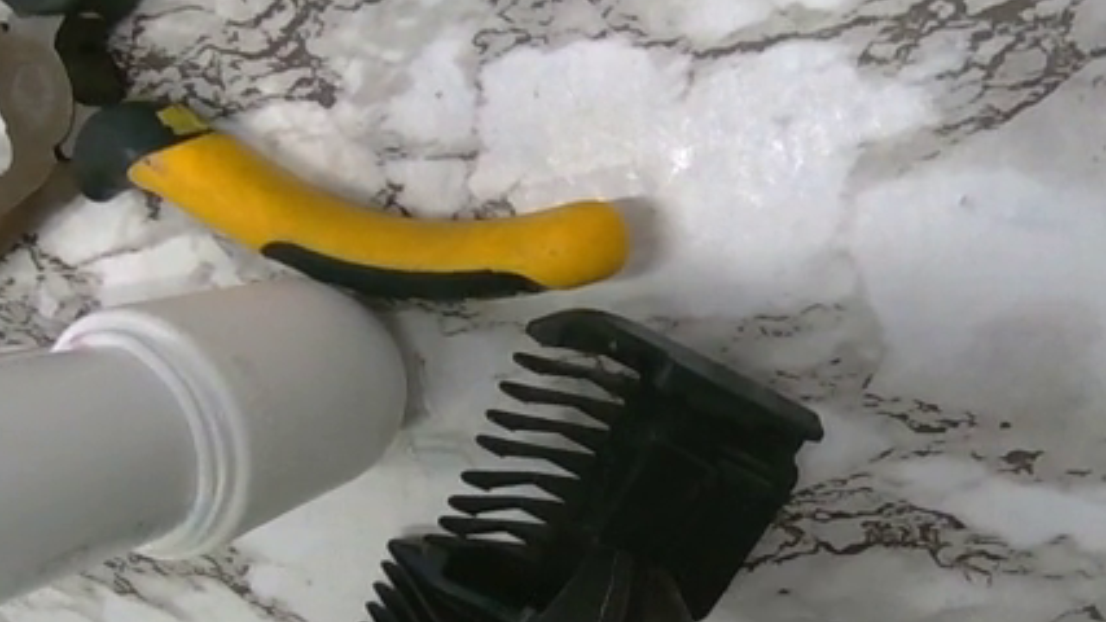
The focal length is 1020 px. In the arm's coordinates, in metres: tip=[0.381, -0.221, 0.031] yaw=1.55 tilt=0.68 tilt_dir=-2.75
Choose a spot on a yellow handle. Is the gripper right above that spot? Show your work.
Yellow handle: pixel (353, 244)
Where the gripper would land: (657, 556)
Gap right in the image ≈ -0.042 m
Gap up in the image ≈ 0.049 m
Image right, in the arm's axes = (cos(yaw), sin(yaw)) = (cos(1.55), sin(1.55)) = (0.021, 1.000)
Image up, in the arm's axes = (-sin(yaw), cos(yaw)) = (-1.000, 0.021)
Move = gap right × image right + gap up × image up = -0.042 × (0.021, 1.000) + 0.049 × (-1.000, 0.021) = (-0.050, -0.041) m
New position = tip + move = (0.381, -0.221) + (-0.050, -0.041) = (0.331, -0.262) m
Length of the move = √((-0.050)² + (-0.041)²) = 0.065 m
Lined up (within 0.02 m)? 0.065 ≥ 0.02, so no
